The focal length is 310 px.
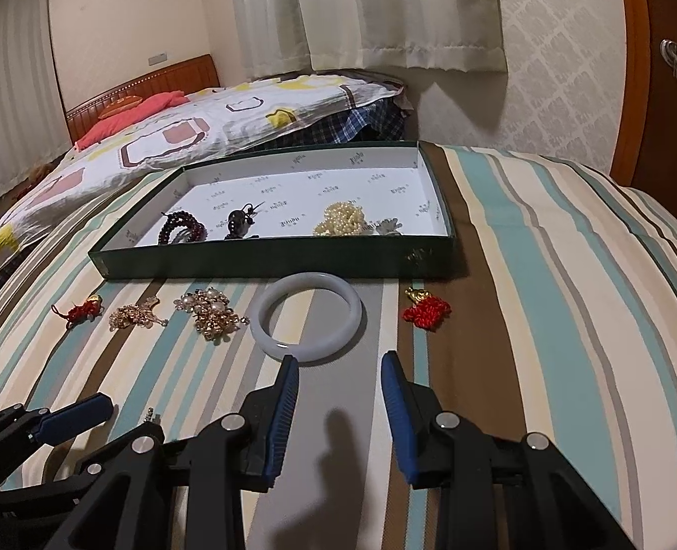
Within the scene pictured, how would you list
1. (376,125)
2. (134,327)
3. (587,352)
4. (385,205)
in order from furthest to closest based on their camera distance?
(376,125) > (385,205) > (134,327) > (587,352)

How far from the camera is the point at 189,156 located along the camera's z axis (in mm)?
664

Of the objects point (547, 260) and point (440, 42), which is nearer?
point (547, 260)

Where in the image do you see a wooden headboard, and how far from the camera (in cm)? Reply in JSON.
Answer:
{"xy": [147, 81], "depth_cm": 184.3}

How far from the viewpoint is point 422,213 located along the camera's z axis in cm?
27.3

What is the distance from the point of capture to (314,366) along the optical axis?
16.3 centimetres

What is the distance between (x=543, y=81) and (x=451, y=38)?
268 millimetres

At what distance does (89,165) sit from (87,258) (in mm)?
597

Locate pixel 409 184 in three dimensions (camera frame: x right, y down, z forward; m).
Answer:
(0.078, -0.101, 0.324)

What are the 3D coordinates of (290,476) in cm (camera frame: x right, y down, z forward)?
(-2.2, 9.1, 11.6)

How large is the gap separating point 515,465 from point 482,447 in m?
0.012

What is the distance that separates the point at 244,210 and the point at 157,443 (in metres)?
0.285

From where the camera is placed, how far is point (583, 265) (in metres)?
0.200

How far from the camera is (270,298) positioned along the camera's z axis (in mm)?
201

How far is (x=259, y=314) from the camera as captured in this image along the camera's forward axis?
189mm

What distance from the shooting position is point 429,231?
251 mm

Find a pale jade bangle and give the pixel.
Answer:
[260,324]

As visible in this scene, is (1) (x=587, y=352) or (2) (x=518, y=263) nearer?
(1) (x=587, y=352)

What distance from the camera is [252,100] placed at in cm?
84.2
